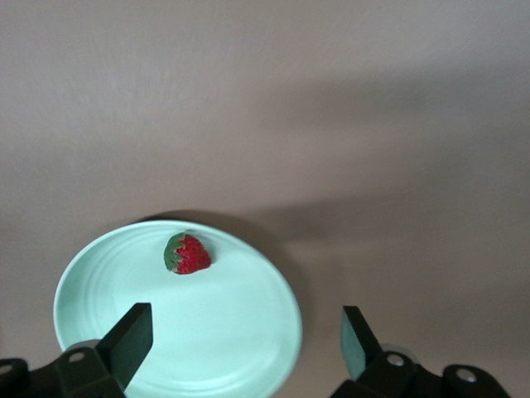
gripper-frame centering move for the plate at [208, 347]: 0.044 metres to the left / 0.080 metres down.
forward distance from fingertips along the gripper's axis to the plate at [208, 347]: 0.119 metres.
